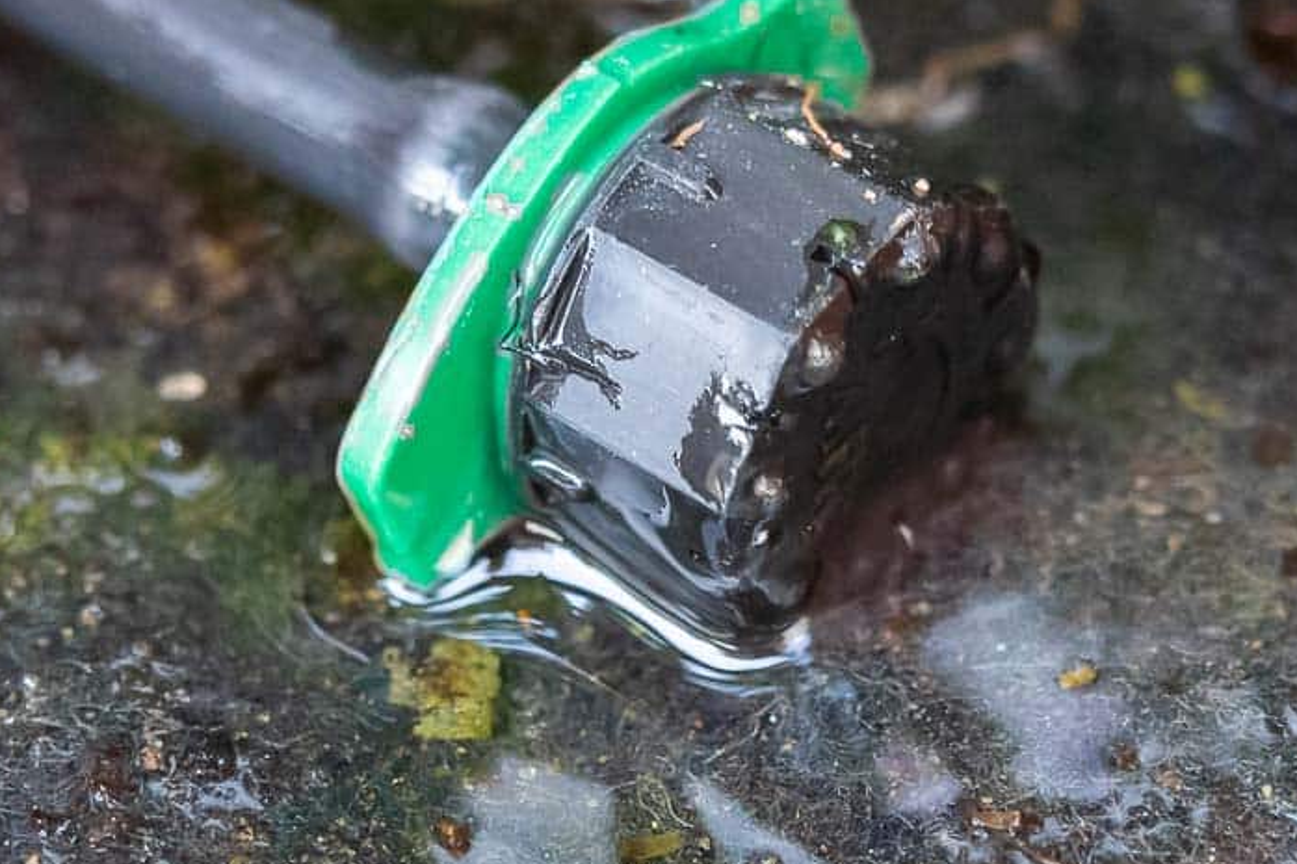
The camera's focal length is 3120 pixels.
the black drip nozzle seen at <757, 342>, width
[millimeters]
16
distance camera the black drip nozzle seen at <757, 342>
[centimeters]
9.7
